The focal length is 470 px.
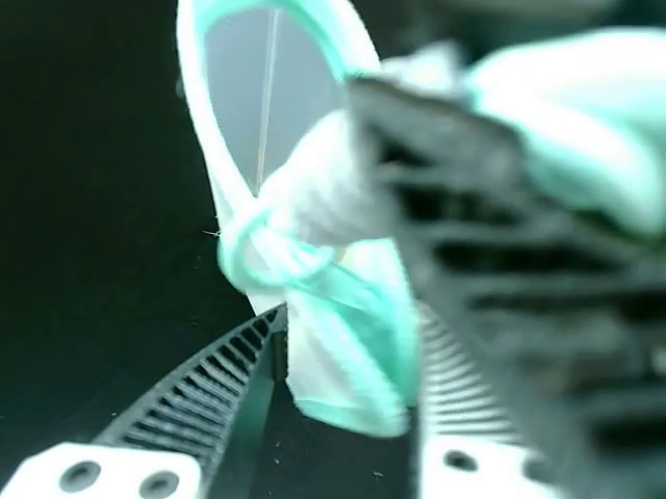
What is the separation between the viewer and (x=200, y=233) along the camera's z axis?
31.4 centimetres

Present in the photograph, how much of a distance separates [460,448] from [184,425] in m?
0.048

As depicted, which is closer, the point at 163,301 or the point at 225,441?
the point at 225,441

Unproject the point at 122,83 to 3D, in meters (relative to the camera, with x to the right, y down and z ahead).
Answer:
(-0.152, -0.117, 0.341)

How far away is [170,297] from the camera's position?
1.001 ft

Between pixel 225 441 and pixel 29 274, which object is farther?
pixel 29 274

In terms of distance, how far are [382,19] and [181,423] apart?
331 millimetres

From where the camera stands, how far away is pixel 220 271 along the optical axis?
0.307 m

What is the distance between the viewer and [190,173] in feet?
1.063

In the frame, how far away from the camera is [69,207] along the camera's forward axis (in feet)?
1.055

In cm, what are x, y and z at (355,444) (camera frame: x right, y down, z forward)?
(1.4, 11.8, 28.1)

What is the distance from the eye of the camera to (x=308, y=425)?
0.284 metres

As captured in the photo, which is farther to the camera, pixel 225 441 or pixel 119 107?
pixel 119 107

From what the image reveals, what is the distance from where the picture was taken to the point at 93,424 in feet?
0.951

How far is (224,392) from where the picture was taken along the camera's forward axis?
0.096m

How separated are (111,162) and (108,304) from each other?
9.8 centimetres

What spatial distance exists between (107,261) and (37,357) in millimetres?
73
